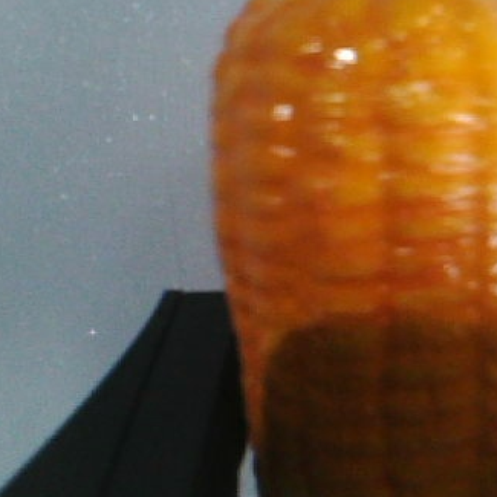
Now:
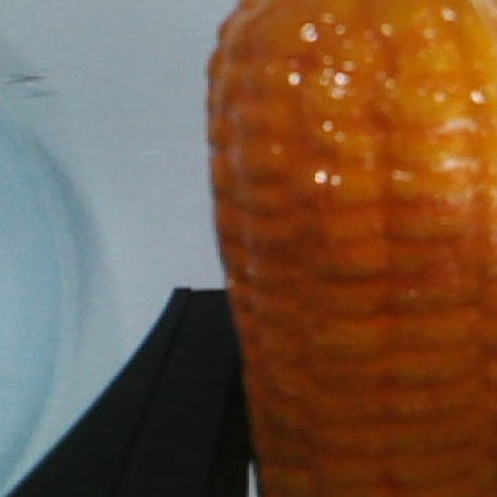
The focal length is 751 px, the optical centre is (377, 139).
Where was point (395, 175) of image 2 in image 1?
moved
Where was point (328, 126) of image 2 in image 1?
moved
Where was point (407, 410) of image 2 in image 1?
moved
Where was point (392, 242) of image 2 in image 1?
moved
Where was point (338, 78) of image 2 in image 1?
moved
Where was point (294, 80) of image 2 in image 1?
moved
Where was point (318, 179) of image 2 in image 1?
moved
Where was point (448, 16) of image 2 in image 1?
moved
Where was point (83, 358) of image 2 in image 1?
out of view
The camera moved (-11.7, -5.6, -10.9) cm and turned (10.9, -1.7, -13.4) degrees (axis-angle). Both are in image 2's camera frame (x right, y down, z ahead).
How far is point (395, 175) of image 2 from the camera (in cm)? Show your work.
Same point in image 1: it moved, so can't triangulate
Depth ≈ 8.2 cm
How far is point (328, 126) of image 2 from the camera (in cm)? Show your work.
Same point in image 1: it moved, so can't triangulate
Depth ≈ 8.1 cm
